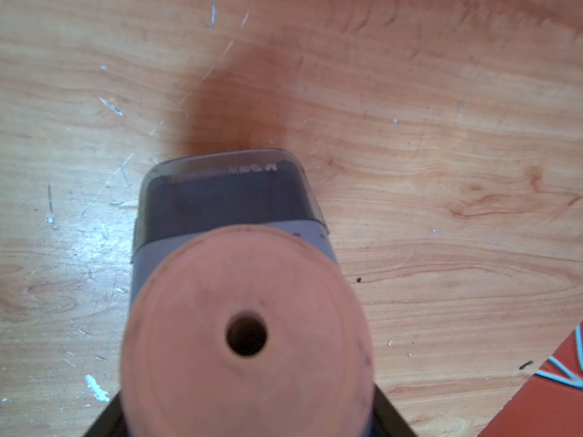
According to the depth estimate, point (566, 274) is 24.7 centimetres from the camera.
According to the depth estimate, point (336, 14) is 10.8 centimetres from the camera.
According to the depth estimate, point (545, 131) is 16.8 centimetres from the camera.
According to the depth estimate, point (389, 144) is 14.3 centimetres from the camera.
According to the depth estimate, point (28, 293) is 12.5 centimetres from the camera.
